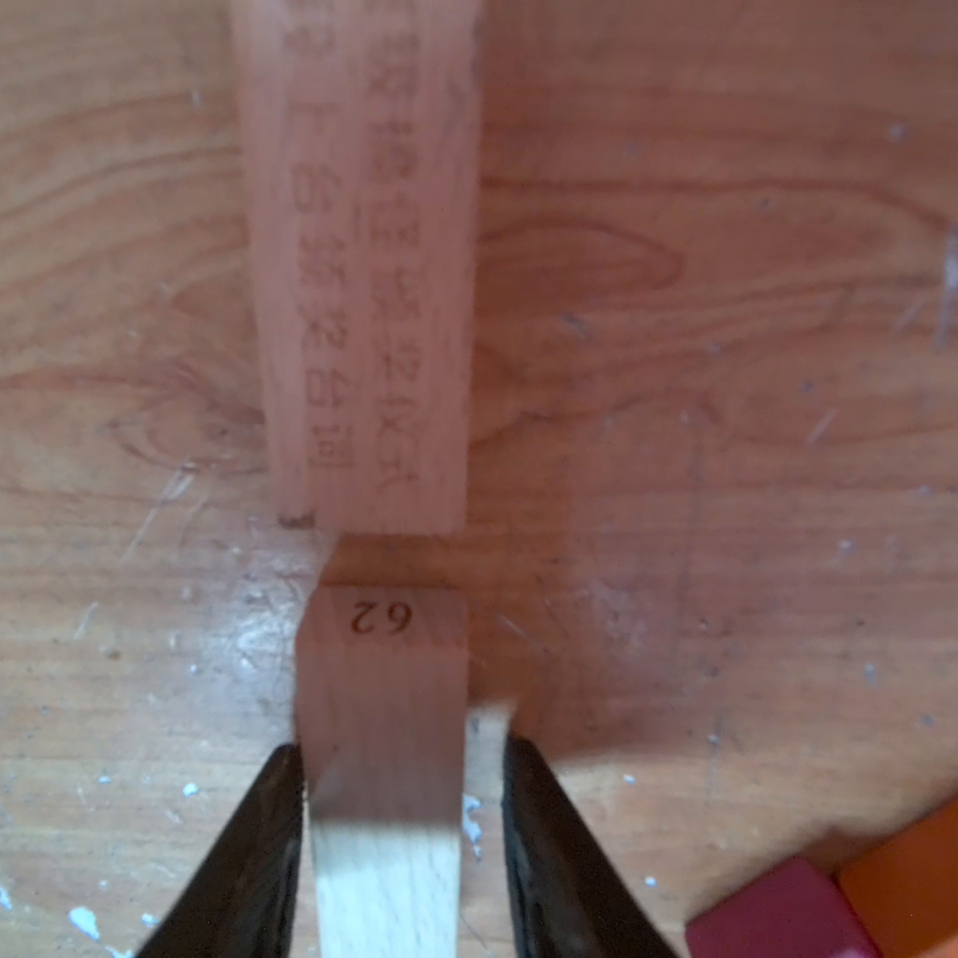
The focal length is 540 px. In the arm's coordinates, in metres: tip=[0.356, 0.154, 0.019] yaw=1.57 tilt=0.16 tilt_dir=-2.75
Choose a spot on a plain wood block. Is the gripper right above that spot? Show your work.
Plain wood block: at (383, 670)
Where the gripper would land: (411, 774)
Offset right in the picture ≈ -0.003 m
Offset up in the picture ≈ 0.029 m
Picture right, in the arm's axes = (cos(yaw), sin(yaw)) = (cos(1.57), sin(1.57)) = (0.001, 1.000)
Picture up, in the arm's axes = (-sin(yaw), cos(yaw)) = (-1.000, 0.001)
Move = offset right × picture right + offset up × picture up = -0.003 × (0.001, 1.000) + 0.029 × (-1.000, 0.001) = (-0.029, -0.003) m
Goal = tip + move = (0.356, 0.154) + (-0.029, -0.003) = (0.327, 0.151) m
Length of the move = √((-0.029)² + (-0.003)²) = 0.029 m
Lined up (within 0.02 m)? 0.029 ≥ 0.02, so no
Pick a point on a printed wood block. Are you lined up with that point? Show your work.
Printed wood block: at (361, 249)
Where the gripper would land: (411, 774)
Offset right in the picture ≈ -0.005 m
Offset up in the picture ≈ 0.080 m
Picture right, in the arm's axes = (cos(yaw), sin(yaw)) = (cos(1.57), sin(1.57)) = (0.001, 1.000)
Picture up, in the arm's axes = (-sin(yaw), cos(yaw)) = (-1.000, 0.001)
Move = offset right × picture right + offset up × picture up = -0.005 × (0.001, 1.000) + 0.080 × (-1.000, 0.001) = (-0.080, -0.005) m
Goal = tip + move = (0.356, 0.154) + (-0.080, -0.005) = (0.276, 0.149) m
Length of the move = √((-0.080)² + (-0.005)²) = 0.080 m
Lined up (within 0.02 m)? 0.080 ≥ 0.02, so no
